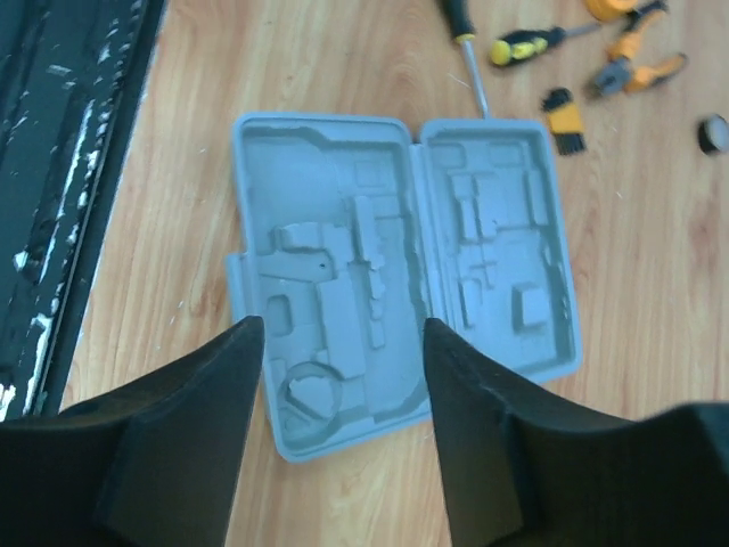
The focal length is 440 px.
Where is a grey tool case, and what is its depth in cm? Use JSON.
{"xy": [378, 233], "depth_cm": 30.1}
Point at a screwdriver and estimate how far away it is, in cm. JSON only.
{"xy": [517, 46], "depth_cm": 35.0}
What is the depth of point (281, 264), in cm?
26.9
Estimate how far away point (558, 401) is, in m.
0.081
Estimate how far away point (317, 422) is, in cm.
27.0
